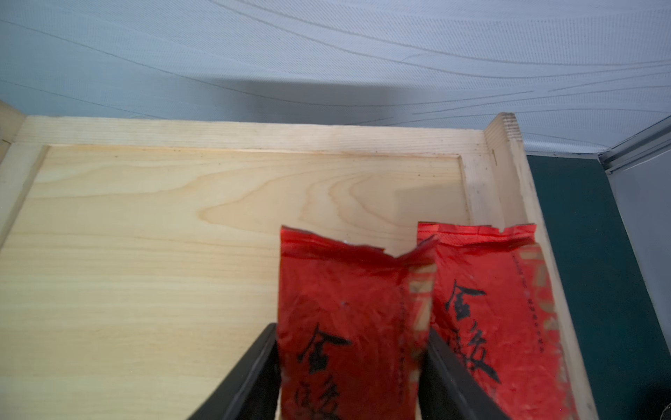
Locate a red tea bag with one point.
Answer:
[345, 291]

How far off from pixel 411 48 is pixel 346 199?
219mm

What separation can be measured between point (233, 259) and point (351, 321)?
82mm

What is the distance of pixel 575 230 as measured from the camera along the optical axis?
0.37m

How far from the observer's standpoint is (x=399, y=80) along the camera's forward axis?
306mm

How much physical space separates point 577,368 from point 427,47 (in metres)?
0.28

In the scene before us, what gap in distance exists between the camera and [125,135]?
0.466 ft

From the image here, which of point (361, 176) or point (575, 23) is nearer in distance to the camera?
point (361, 176)

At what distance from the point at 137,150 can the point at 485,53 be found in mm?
341

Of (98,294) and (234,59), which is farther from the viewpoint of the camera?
(234,59)

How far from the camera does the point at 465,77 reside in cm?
30.0

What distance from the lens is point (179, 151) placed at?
0.470ft

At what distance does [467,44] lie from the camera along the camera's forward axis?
0.856 feet

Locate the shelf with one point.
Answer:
(181, 236)

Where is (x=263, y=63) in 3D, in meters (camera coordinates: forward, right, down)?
(0.291, -0.098, -0.163)

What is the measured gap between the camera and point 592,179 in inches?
16.11

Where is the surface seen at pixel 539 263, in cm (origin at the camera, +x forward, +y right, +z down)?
(10.3, 8.6, 2.4)

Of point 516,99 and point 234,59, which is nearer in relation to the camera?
point 234,59

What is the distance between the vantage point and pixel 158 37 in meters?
0.27
